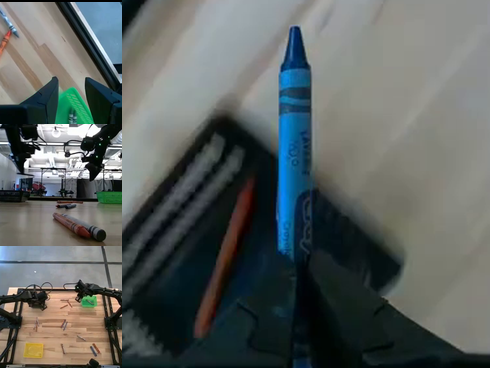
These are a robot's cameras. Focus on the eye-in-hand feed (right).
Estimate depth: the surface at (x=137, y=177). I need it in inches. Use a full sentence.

The camera is separated from the surface at (x=137, y=177) by 11 in.

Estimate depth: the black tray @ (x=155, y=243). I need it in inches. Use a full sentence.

The camera is separated from the black tray @ (x=155, y=243) by 9 in.

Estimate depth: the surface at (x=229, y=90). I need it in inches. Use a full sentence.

The camera is separated from the surface at (x=229, y=90) by 10 in.

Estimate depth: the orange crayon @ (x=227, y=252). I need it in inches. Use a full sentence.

The camera is separated from the orange crayon @ (x=227, y=252) by 10 in.

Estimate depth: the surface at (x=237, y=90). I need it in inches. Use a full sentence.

The camera is separated from the surface at (x=237, y=90) by 10 in.

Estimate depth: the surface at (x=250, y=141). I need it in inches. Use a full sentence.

The camera is separated from the surface at (x=250, y=141) by 8 in.

